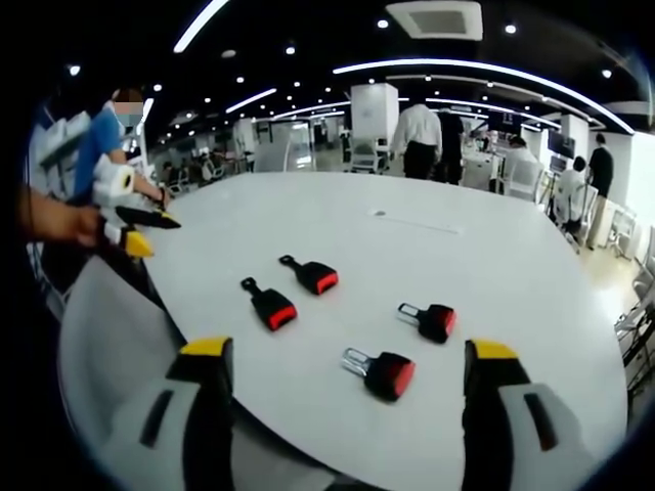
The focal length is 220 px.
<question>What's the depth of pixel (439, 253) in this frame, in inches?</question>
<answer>around 18.2 inches</answer>
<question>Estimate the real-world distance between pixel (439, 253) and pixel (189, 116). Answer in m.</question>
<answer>around 6.813 metres</answer>
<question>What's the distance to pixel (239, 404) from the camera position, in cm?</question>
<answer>around 19.5 centimetres</answer>
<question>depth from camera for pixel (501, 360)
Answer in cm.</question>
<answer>around 6.7 centimetres</answer>
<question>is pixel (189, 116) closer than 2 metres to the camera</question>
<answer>no</answer>
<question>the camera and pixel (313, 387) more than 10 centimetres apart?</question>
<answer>yes</answer>
